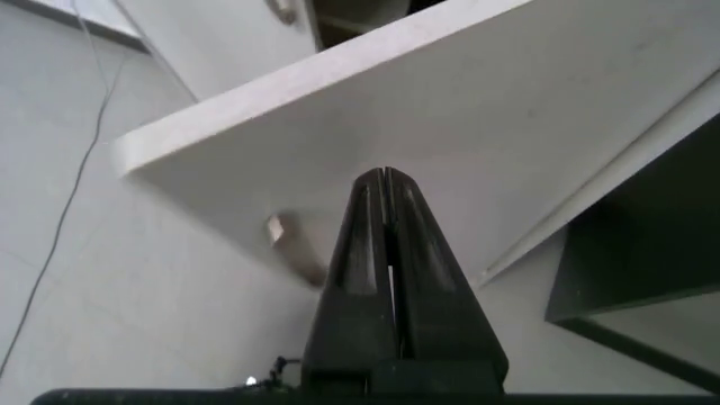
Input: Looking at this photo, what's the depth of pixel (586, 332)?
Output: 0.71 metres
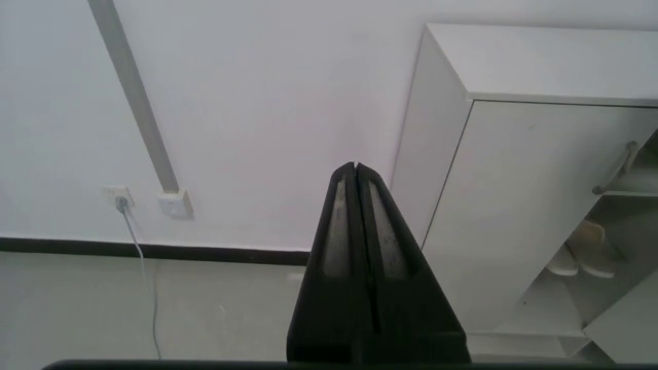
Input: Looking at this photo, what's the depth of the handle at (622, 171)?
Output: 0.42 metres
